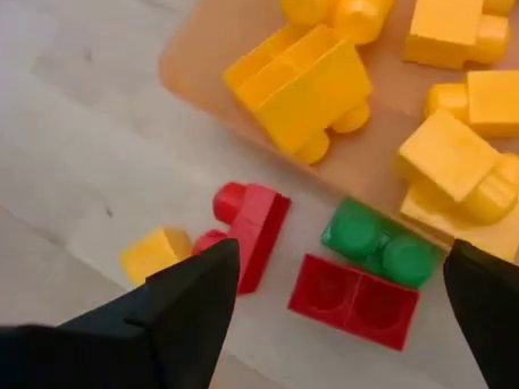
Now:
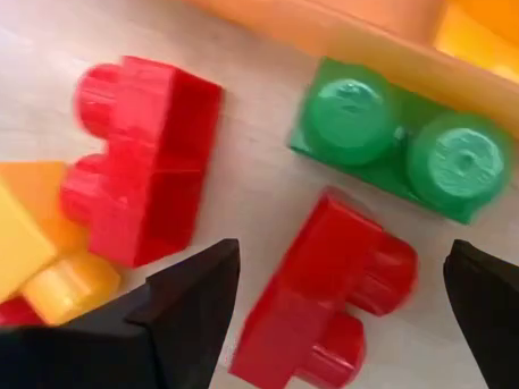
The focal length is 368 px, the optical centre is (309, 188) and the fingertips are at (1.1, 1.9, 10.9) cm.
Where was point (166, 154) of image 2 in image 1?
[263, 237]
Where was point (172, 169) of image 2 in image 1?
[263, 245]
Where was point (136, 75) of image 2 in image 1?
[255, 192]
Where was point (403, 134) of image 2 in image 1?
[386, 240]
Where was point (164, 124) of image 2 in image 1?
[265, 219]
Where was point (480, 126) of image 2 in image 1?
[421, 243]
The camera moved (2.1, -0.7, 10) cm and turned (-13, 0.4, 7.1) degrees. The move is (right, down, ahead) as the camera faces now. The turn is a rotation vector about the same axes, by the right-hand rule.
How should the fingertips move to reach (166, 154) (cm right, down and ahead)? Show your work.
Same point in image 1: (263, 237)
Lens distortion: small
Without the rotation = (263, 237) rotated by (13, -0.4, -7.1) degrees = (262, 159)
Shift in x = 262 - 166 = 96 px
Pixels from centre = 262 - 309 = -47 px
Depth = (focal length * move right - pixels from centre * move ahead) / shift = (368 * 2.1 - (-47) * 10) / 96 = (772.8 - (-470)) / 96 = 1242.8 / 96 = 12.9 cm
Right of the camera = (x - centre x) * depth / focal length = (166 - 309) * 12.9 / 368 = -5.0 cm
Down from the camera = (y - centre y) * depth / focal length = (154 - 188) * 12.9 / 368 = -1.2 cm
From the fingertips = (right, down, depth) - fingertips = (-5.0, -1.2, 12.9) - (1.1, 1.9, 10.9) = (-6.1, -3.1, 2.0) cm
Would closing now pinch that exact spot? no
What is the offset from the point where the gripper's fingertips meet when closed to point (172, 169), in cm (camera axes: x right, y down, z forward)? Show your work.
Same point in image 1: (263, 245)
Lens distortion: small
Without the rotation = (263, 245) rotated by (13, -0.4, -7.1) degrees = (263, 167)
Shift in x = 263 - 172 = 91 px
Pixels from centre = 263 - 309 = -46 px
Depth = (focal length * move right - pixels from centre * move ahead) / shift = (368 * 2.1 - (-46) * 10) / 91 = (772.8 - (-460)) / 91 = 1232.8 / 91 = 13.5 cm
Right of the camera = (x - centre x) * depth / focal length = (172 - 309) * 13.5 / 368 = -5.0 cm
Down from the camera = (y - centre y) * depth / focal length = (169 - 188) * 13.5 / 368 = -0.7 cm
From the fingertips = (right, down, depth) - fingertips = (-5.0, -0.7, 13.5) - (1.1, 1.9, 10.9) = (-6.1, -2.6, 2.6) cm
Would closing now pinch that exact spot? no
